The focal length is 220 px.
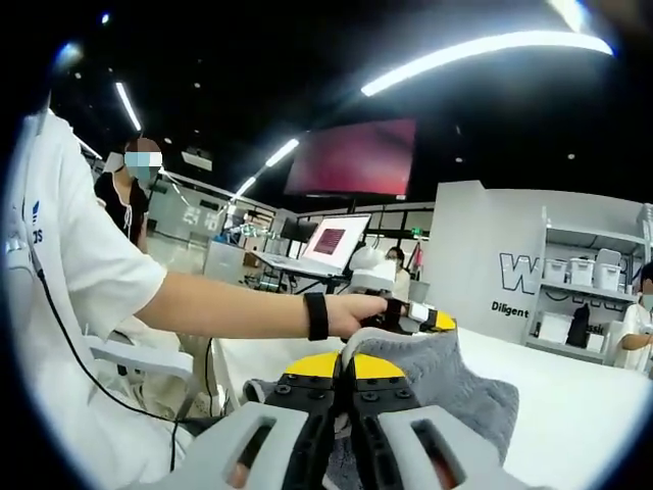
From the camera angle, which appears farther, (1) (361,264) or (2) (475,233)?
(2) (475,233)

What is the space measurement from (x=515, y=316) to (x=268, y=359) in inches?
109.50

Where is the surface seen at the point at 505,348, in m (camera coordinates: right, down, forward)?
(0.665, 0.374, 0.599)

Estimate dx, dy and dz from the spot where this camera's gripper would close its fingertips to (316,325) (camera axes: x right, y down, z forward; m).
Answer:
(-0.037, 0.030, 0.123)

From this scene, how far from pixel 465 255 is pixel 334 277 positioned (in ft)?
8.06

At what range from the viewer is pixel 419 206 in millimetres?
3815

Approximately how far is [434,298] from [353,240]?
2.34 meters

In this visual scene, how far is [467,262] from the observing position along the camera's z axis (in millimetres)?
2446

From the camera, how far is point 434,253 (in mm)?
2800

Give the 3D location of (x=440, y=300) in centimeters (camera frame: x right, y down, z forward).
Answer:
(135.5, 61.3, 257.6)

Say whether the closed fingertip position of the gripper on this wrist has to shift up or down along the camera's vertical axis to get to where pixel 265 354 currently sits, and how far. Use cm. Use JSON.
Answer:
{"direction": "down", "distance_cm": 8.9}

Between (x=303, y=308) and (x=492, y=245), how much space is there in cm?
286.3

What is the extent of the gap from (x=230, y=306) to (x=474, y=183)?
3.33m

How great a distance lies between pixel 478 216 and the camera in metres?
2.45

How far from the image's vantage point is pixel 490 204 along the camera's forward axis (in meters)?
2.36

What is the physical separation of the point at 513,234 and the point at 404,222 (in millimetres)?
2228

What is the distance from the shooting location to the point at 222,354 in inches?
8.99

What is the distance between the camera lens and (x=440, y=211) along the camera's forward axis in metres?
2.85

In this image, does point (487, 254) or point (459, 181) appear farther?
point (459, 181)

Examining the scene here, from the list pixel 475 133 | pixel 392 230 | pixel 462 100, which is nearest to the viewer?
pixel 462 100

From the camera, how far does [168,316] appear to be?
0.592ft

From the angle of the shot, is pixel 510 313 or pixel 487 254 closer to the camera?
pixel 510 313

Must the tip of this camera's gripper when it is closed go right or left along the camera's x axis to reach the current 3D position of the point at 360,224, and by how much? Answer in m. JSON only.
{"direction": "right", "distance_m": 0.072}

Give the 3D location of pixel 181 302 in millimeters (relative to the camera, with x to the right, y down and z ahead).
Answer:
(-175, 54, 190)

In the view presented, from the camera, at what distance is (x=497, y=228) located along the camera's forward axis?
2250 millimetres

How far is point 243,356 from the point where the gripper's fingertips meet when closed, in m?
0.20

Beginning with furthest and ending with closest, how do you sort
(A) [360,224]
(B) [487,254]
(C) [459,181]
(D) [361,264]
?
(C) [459,181], (B) [487,254], (A) [360,224], (D) [361,264]
